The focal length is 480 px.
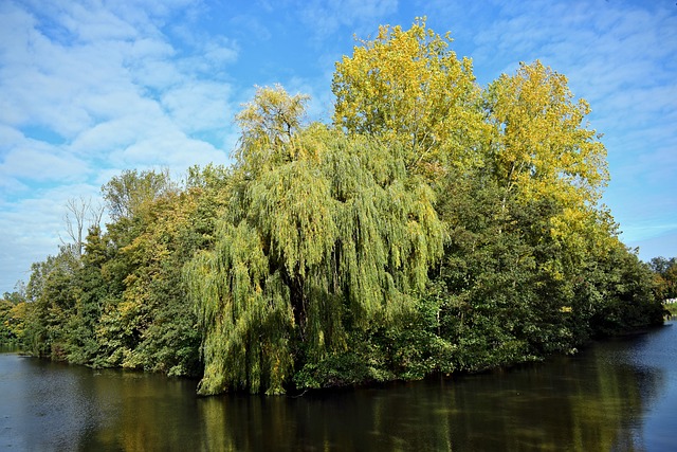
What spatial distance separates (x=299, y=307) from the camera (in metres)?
18.2

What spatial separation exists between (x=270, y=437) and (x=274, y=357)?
15.4ft

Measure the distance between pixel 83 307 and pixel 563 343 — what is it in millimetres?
33002

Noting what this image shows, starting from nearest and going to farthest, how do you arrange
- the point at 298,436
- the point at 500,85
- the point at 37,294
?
the point at 298,436 < the point at 500,85 < the point at 37,294

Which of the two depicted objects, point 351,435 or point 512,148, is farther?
point 512,148

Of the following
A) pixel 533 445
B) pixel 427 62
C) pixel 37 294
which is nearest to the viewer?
pixel 533 445

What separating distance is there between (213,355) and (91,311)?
2411 cm

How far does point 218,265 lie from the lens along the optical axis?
17250mm

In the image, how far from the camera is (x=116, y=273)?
33656 millimetres

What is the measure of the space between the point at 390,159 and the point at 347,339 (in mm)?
7350

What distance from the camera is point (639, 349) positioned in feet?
88.9

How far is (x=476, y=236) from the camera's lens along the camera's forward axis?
20453 millimetres

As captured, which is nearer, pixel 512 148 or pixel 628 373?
pixel 628 373

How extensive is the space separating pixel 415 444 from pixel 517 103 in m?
23.2

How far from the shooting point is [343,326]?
1756 cm

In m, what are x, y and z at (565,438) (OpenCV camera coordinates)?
(5.07, 4.75, 10.80)

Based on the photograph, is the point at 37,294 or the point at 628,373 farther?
the point at 37,294

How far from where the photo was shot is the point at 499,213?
22578 mm

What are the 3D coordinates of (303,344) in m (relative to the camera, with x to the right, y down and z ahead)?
(-1.30, 4.36, 17.78)

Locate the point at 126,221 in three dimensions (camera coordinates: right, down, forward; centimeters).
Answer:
(-1615, -32, 3681)

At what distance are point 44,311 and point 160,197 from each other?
17394 mm

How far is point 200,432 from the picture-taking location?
13.3 m

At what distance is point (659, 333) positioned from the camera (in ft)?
119
